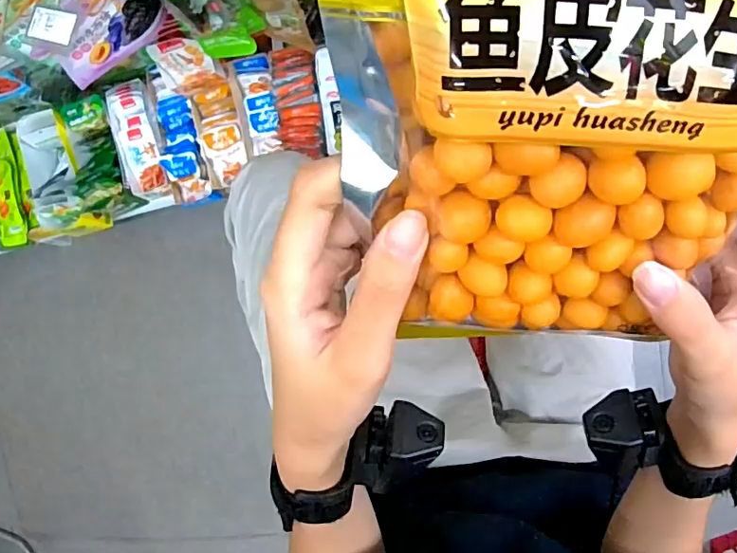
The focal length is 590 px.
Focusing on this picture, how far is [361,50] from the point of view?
0.15m

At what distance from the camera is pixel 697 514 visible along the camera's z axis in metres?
0.30

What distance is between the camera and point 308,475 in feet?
0.87

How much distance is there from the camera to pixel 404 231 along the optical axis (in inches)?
7.37

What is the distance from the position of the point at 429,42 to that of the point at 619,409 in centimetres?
22.9

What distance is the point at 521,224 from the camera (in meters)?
0.17

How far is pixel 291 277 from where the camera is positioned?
0.20m

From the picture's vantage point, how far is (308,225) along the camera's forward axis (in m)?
0.19

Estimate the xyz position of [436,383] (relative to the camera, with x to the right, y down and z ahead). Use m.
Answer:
(0.064, 0.102, 0.548)

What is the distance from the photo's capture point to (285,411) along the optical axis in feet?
0.80

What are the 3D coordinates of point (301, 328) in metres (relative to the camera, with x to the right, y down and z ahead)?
(-0.024, 0.018, 0.210)

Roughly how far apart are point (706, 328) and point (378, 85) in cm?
13.6

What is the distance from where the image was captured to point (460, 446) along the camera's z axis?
476 millimetres

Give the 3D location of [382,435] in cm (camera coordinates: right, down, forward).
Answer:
(0.6, 8.4, 30.4)
